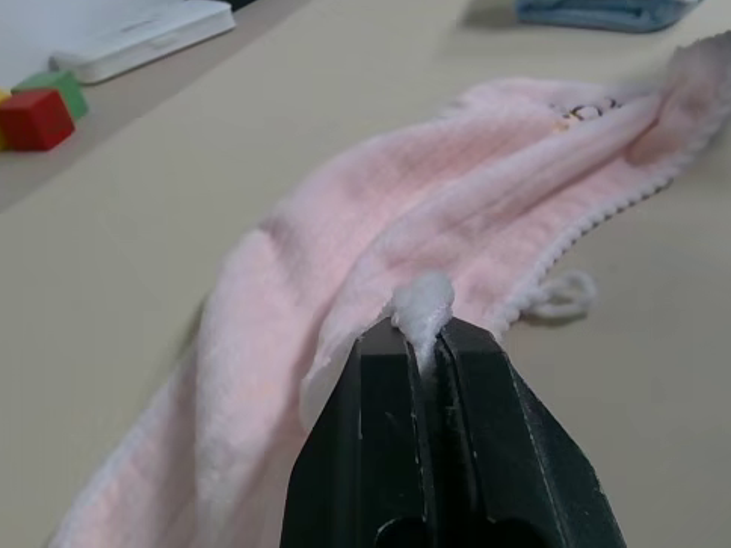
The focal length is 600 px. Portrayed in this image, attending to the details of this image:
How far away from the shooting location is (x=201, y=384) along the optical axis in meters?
0.214

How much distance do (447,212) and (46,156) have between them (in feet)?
1.280

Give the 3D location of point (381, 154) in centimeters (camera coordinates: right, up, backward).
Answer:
(0.9, 6.4, -32.1)

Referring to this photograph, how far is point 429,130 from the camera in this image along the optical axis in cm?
33.2

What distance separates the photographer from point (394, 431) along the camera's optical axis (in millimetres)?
65

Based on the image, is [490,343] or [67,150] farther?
[67,150]

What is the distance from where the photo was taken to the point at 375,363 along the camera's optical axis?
76 millimetres

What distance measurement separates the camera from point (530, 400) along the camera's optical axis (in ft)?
0.234

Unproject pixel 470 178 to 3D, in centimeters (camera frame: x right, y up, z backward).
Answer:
(4.9, 4.4, -27.8)

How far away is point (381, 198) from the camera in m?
0.310

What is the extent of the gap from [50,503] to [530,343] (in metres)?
0.190

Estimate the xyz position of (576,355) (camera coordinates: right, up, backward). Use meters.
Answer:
(0.081, -0.031, -0.229)

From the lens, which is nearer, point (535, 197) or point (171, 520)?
point (171, 520)

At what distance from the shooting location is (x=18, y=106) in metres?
0.487

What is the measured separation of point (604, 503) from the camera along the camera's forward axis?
2.43 inches

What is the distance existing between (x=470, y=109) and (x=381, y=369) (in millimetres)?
333

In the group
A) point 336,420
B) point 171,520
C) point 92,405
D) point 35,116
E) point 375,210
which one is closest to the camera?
point 336,420

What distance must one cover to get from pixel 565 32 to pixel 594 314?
0.388 m

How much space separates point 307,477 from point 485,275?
0.206m

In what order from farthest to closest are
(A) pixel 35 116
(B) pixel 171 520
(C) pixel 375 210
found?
1. (A) pixel 35 116
2. (C) pixel 375 210
3. (B) pixel 171 520

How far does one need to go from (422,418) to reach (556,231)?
0.233m

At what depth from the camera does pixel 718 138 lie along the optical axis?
0.343m

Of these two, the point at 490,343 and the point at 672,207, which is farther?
the point at 672,207
